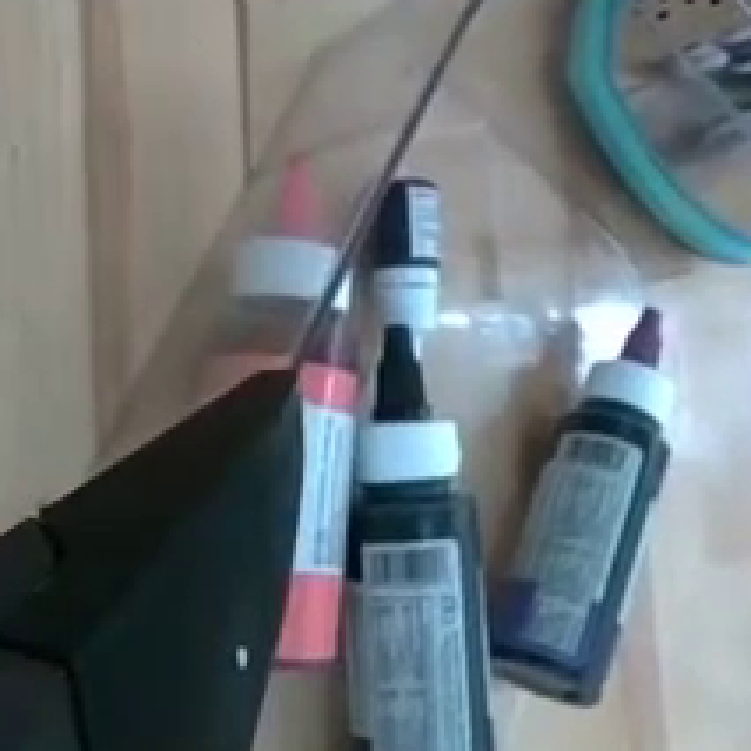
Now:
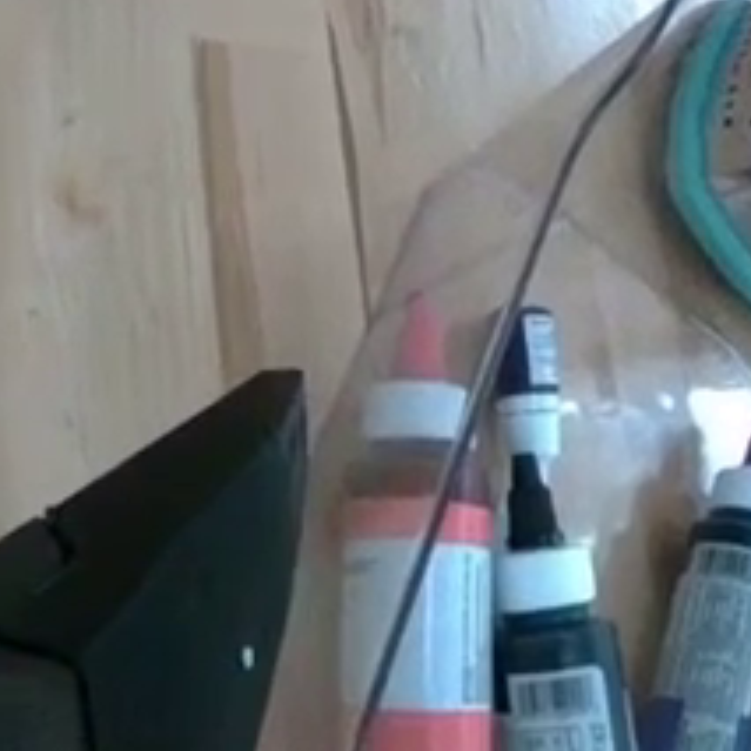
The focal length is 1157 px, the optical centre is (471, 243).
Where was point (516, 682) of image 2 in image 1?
[370, 550]
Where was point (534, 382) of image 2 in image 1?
[414, 255]
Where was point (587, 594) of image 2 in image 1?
[449, 469]
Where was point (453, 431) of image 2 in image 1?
[320, 289]
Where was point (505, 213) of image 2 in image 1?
[400, 84]
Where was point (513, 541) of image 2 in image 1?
[379, 411]
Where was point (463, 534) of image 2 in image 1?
[329, 398]
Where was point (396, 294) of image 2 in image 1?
[279, 152]
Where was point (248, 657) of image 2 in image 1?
on the gripper
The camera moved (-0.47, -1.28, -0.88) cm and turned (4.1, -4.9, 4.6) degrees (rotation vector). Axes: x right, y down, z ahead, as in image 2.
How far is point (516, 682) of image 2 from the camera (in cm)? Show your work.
In image 1: (370, 550)
Lens distortion: small
Without the rotation = (370, 550) rotated by (-4.1, 4.9, -4.6) degrees = (497, 643)
Disparity in y = 643 - 682 = -39 px
Pixels from centre = 643 - 243 = 400 px
Depth = (focal length * move down - pixels from centre * move ahead) / disparity = (1157 * (-1.28) - 400 * (-0.88)) / (-39) = (-1480.96 - (-352)) / (-39) = -1128.96 / (-39) = 28.9 cm
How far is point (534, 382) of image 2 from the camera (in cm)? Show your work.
In image 1: (414, 255)
Lens distortion: small
Without the rotation = (414, 255) rotated by (-4.1, 4.9, -4.6) degrees = (517, 339)
Disparity in y = 339 - 382 = -43 px
Pixels from centre = 339 - 243 = 96 px
Depth = (focal length * move down - pixels from centre * move ahead) / disparity = (1157 * (-1.28) - 96 * (-0.88)) / (-43) = (-1480.96 - (-84.48)) / (-43) = -1396.48 / (-43) = 32.5 cm
